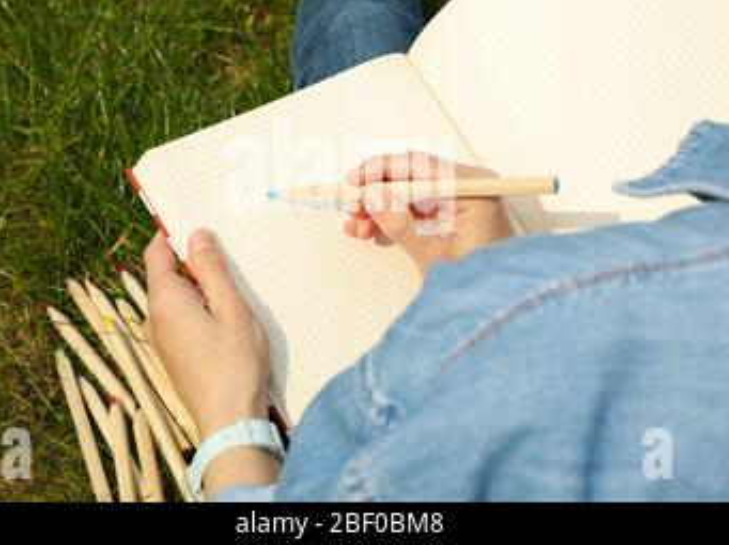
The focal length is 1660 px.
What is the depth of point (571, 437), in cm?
80.1
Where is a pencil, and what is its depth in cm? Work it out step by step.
Position in the image: (415, 191)
Endpoints: (268, 195), (556, 184)
Span in pixels = sqrt((556 - 268)^2 + (195 - 184)^2) = 288 px
Actual span: about 18.3 cm
Distance = focal length * actual span / span in pixels = 1660 * 18.3 / 288 = 105.5 cm
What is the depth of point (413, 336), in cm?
83.6
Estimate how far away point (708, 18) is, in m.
1.137
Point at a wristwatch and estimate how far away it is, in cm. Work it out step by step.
Position in the image: (231, 441)
Endpoints: (187, 473), (274, 426)
Span in pixels = sqrt((274 - 187)^2 + (473 - 426)^2) = 99 px
Actual span: about 6.2 cm
Distance = focal length * actual span / span in pixels = 1660 * 6.2 / 99 = 104.0 cm
